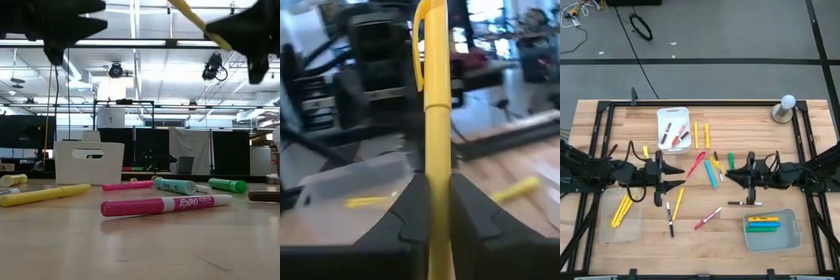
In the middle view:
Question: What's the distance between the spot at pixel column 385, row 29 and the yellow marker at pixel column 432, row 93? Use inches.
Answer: approx. 8.6 in

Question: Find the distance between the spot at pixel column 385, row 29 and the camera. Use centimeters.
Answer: approx. 29.9 cm

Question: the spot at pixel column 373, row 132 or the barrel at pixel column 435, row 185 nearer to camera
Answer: the barrel at pixel column 435, row 185

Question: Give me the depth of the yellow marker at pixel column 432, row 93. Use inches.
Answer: approx. 4.3 in

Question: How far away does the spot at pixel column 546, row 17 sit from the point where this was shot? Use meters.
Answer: approx. 4.207 m

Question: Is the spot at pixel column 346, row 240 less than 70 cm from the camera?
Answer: yep

